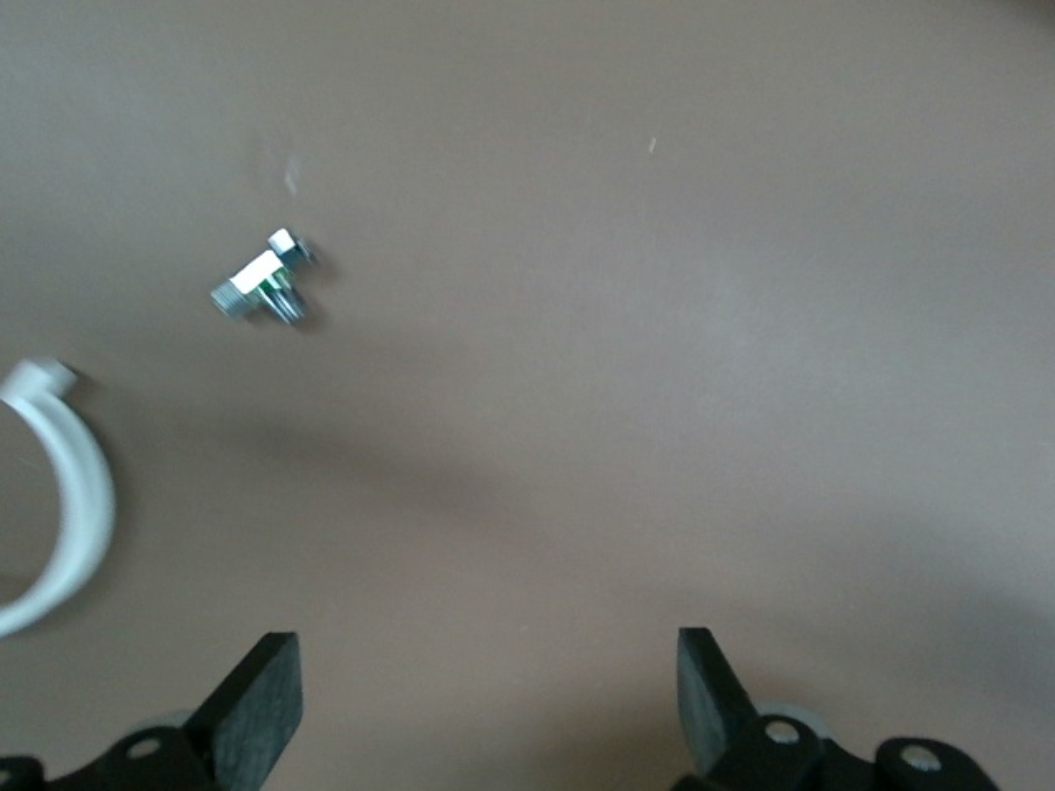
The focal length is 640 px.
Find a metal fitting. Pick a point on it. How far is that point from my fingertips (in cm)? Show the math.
Where the fingertips would meet: pixel (492, 644), depth: about 16.4 cm
Metal fitting: pixel (261, 280), depth: about 35.4 cm
Ahead = object depth - fingertip depth = 35.4 - 16.4 = 19.0 cm
Right of the fingertips: about -14.1 cm
Down from the fingertips: about -13.0 cm
Distance = sqrt(ahead^2 + right^2 + down^2) = sqrt(19.0^2 + (-14.1)^2 + (-13.0)^2) = 27.0 cm
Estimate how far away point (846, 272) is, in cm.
39.7
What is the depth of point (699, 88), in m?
0.373
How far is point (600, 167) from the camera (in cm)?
37.5
